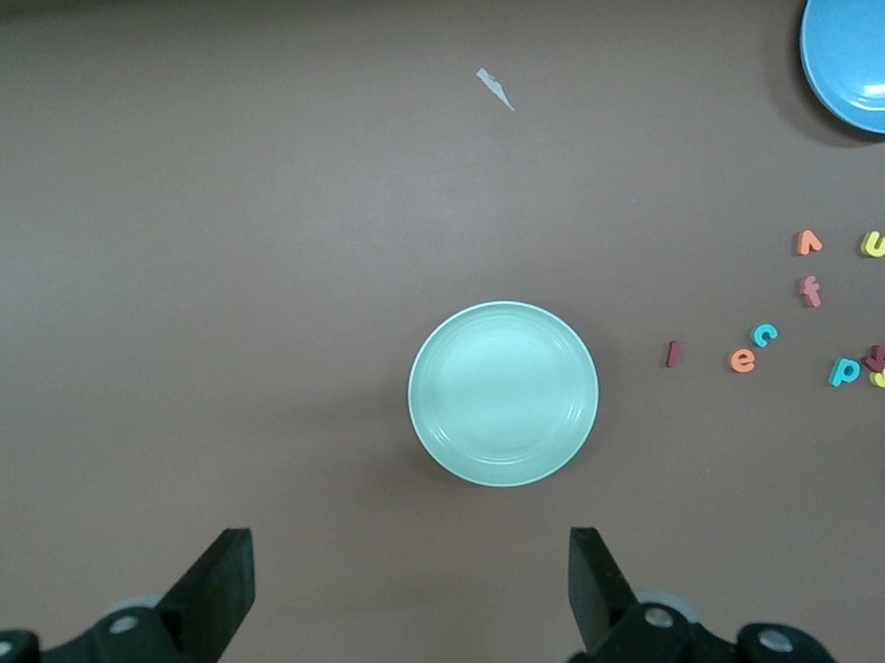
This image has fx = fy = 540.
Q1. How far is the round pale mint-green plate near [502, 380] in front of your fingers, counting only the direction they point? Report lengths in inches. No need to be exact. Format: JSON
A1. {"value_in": 16}

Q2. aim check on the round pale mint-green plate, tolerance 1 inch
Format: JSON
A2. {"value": false}

